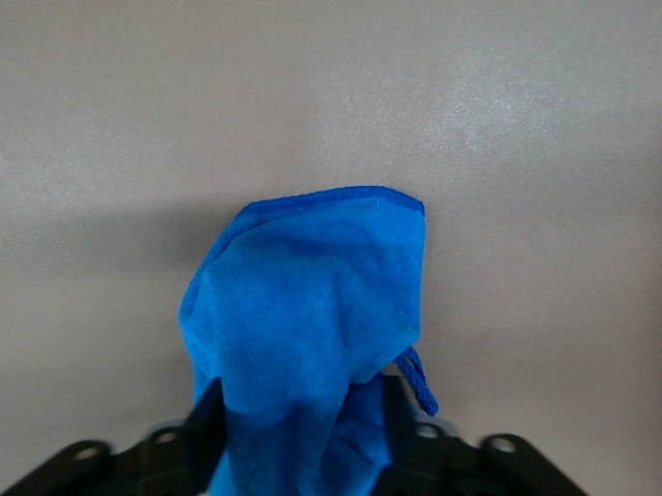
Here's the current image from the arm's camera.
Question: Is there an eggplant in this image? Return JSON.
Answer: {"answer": false}

Question: i need the depth for the cloth at pixel (309, 288)
Report lengths in mm. Return JSON.
Answer: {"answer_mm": 130}

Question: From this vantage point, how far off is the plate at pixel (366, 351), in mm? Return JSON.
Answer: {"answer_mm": null}

